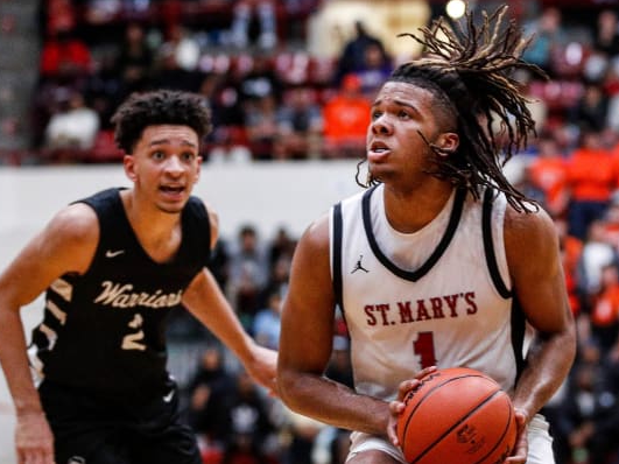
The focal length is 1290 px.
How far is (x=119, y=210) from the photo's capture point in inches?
219

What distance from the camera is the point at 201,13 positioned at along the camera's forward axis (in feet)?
59.1

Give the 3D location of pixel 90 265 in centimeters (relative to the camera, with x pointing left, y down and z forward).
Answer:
(93, 14, 548)

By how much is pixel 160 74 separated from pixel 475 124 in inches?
438

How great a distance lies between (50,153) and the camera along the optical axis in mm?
15038

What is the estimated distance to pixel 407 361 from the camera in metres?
4.64

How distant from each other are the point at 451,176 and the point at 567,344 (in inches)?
28.7

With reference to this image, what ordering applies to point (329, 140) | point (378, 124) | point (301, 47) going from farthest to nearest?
point (301, 47) → point (329, 140) → point (378, 124)

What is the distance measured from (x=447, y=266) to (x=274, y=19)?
44.4 ft

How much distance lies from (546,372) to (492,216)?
1.91 ft

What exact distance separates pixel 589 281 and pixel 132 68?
627 cm

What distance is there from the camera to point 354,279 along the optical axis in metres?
4.64

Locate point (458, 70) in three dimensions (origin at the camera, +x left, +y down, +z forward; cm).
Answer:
(-54, -58, 464)

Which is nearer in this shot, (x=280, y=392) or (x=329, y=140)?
(x=280, y=392)

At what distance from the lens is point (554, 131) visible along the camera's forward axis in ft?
48.3

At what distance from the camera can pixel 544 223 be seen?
14.8 feet

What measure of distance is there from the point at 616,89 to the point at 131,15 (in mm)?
6776

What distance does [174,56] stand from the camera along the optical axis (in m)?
15.7

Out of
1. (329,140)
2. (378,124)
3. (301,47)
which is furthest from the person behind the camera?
(301,47)

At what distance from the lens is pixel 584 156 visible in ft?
44.9

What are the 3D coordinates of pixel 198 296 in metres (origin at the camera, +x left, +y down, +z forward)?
(0.51, 0.30, 5.93)

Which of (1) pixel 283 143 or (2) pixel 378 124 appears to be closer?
(2) pixel 378 124
